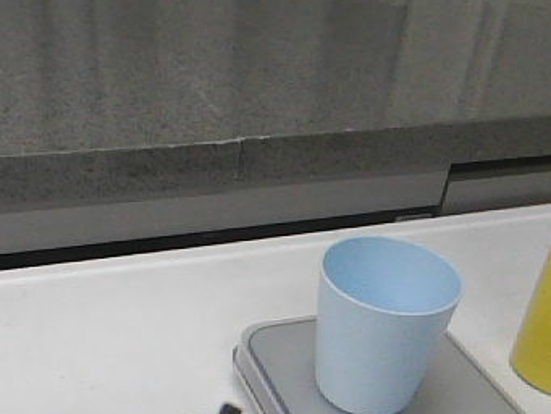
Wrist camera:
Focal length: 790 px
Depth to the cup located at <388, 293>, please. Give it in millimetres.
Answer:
Approx. 454mm.
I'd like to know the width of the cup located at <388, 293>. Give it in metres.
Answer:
Approx. 0.06m.
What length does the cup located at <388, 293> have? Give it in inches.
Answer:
Approx. 4in.
